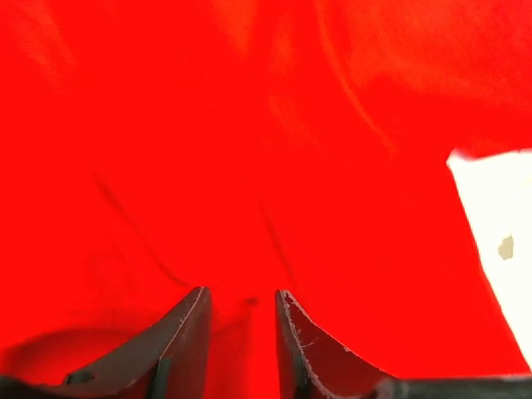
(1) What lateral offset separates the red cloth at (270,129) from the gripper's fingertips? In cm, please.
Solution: Right 1.2 cm
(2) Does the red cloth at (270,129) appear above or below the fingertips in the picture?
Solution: Above
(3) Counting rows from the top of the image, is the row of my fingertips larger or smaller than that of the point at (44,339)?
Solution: Smaller
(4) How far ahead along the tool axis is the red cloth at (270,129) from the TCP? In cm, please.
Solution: 7.8 cm
